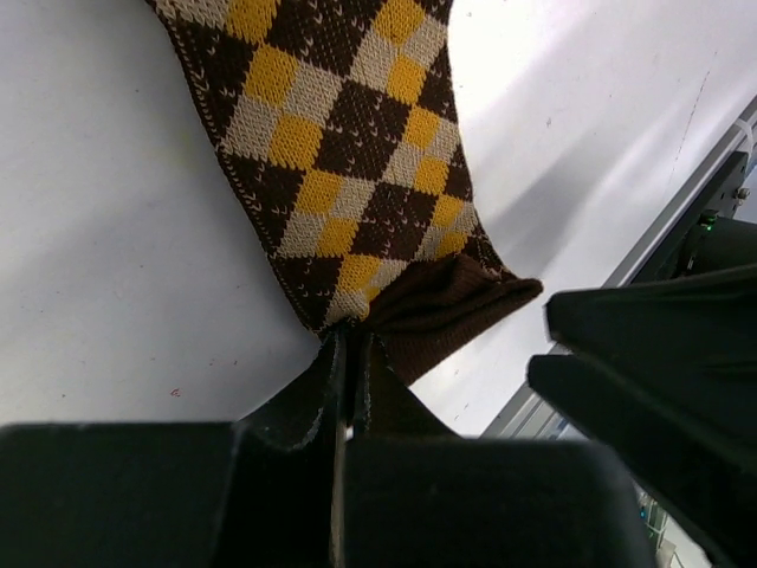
(1) distance left right from fingers to the brown-and-yellow checkered sock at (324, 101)? Tell me briefly.
Solution: Best guess: 0.7 centimetres to the left.
(2) how much further does the gripper need to advance to be level with the brown-and-yellow checkered sock
Tell me briefly.
Solution: 2.4 centimetres or so.
